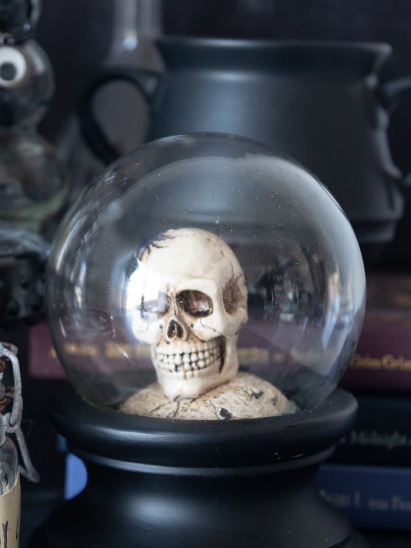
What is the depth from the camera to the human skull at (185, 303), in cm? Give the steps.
Edge pixels: (187, 228), (188, 398)
True span across the view: about 5.6 cm
Span in the image = sqrt((188 - 187)^2 + (398 - 228)^2) = 170 px
Focal length: about 2250 px
Distance = focal length * true span / span in the image = 2250 * 5.6 / 170 = 74.1 cm
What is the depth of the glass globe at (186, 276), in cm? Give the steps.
Edge pixels: (47, 276), (365, 276)
True span across the view: about 10.7 cm
Span in the image = 365 - 47 = 318 px
Distance = focal length * true span / span in the image = 2250 * 10.7 / 318 = 75.7 cm
